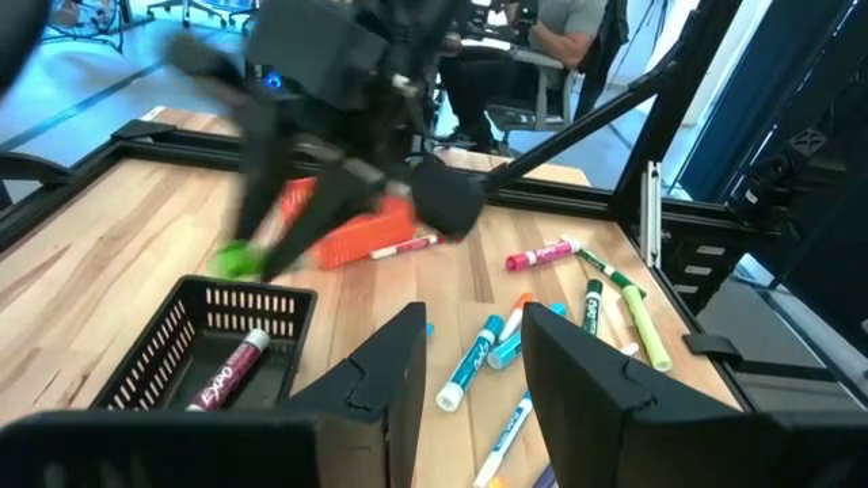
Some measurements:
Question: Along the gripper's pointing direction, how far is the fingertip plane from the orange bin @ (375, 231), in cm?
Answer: 36.8

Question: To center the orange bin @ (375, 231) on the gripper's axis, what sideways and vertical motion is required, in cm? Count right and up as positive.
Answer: (-8.0, -9.3)

